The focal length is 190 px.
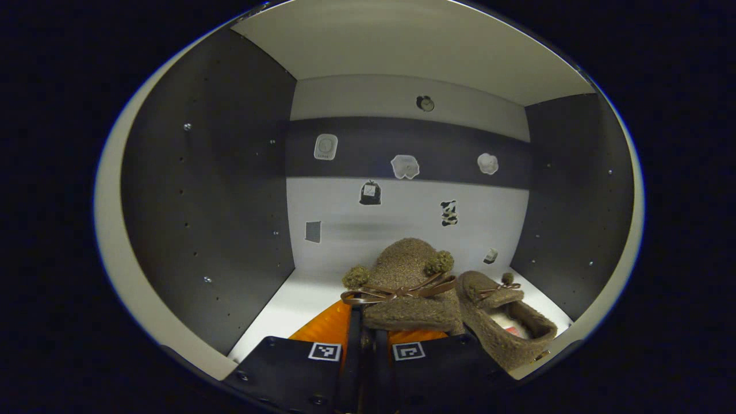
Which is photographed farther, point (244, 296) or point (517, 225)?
point (517, 225)

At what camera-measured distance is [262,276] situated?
0.240 m

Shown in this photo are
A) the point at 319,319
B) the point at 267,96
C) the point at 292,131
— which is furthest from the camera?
the point at 292,131

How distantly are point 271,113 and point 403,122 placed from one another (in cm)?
23.2

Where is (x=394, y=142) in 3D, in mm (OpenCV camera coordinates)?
(45, -133, 293)

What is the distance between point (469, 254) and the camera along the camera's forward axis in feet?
1.091

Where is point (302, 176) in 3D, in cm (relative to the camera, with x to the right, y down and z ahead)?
(-11.9, -7.0, 31.6)

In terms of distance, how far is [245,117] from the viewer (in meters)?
0.183

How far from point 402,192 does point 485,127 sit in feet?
0.752

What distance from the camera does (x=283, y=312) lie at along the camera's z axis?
8.80 inches

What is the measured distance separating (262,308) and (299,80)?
0.501 metres

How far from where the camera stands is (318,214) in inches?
13.06

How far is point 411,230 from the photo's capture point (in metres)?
0.327

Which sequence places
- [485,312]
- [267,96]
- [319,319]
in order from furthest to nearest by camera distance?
[267,96]
[485,312]
[319,319]

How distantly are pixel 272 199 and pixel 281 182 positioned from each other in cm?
4.3

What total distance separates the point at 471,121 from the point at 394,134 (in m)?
0.161

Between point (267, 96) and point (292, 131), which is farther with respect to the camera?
point (292, 131)

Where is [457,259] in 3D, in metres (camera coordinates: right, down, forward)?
(0.186, 0.113, 0.336)

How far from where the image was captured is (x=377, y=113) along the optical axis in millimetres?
285

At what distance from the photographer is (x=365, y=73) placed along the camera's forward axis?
0.279 metres

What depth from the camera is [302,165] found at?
311 millimetres

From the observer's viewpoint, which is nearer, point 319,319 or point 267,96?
point 319,319

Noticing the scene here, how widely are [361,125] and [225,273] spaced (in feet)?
1.072
